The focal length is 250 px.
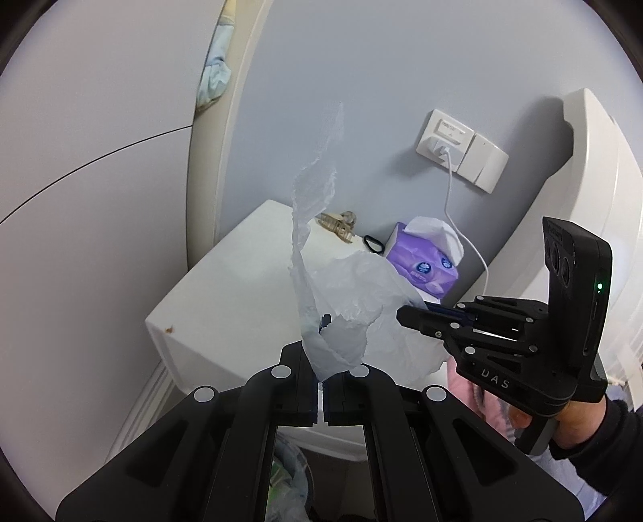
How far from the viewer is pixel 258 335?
254 mm

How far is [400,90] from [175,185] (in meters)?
0.425

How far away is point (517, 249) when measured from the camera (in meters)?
0.339

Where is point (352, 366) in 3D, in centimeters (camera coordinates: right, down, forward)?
(1.2, 3.6, 8.0)

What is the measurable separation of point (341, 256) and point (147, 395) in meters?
0.591

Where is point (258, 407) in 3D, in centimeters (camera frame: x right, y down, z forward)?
(-1.7, 4.1, 6.0)

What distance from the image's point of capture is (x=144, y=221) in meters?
0.336

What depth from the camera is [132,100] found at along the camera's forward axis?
0.638ft

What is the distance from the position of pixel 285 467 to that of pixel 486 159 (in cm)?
64.8

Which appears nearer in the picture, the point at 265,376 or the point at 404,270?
the point at 265,376

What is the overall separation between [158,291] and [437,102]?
63.9cm

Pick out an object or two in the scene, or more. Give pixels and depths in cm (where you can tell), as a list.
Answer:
- lined bin (289, 482)
- thin translucent white plastic bag (353, 297)
- white bedside cabinet (225, 289): 28.1 cm

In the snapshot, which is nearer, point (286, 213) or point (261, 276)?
point (261, 276)

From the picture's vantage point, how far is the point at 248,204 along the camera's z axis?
19.79 inches

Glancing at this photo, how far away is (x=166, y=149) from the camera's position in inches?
12.38

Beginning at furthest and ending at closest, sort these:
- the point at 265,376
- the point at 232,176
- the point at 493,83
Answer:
the point at 232,176 → the point at 493,83 → the point at 265,376

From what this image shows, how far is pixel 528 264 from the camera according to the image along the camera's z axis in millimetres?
297

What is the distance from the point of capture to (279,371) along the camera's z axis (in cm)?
7.9
